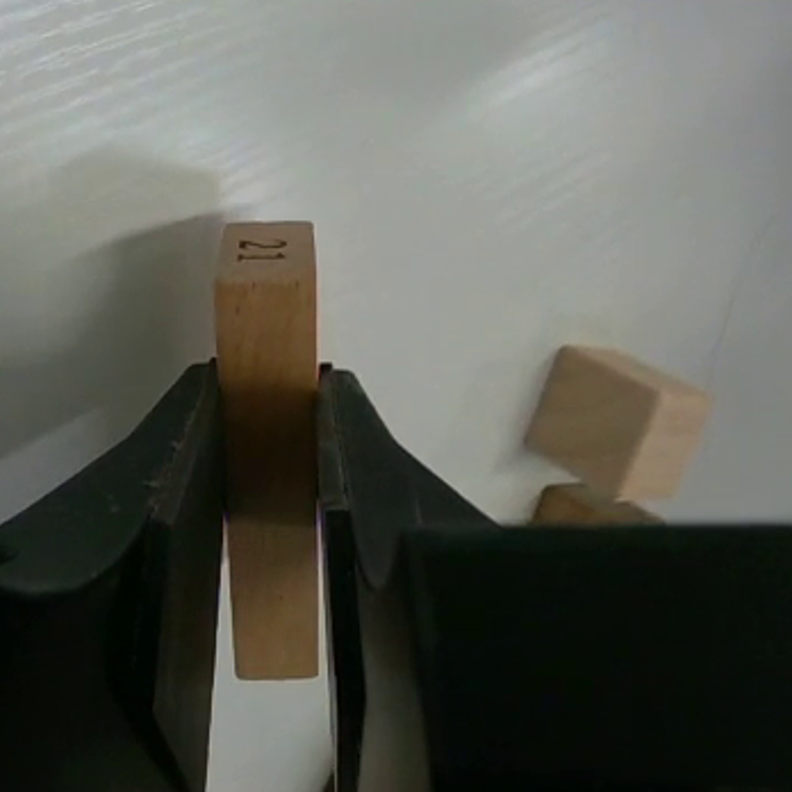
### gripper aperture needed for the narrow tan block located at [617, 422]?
3.9cm

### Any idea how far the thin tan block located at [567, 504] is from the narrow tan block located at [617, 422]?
4.1cm

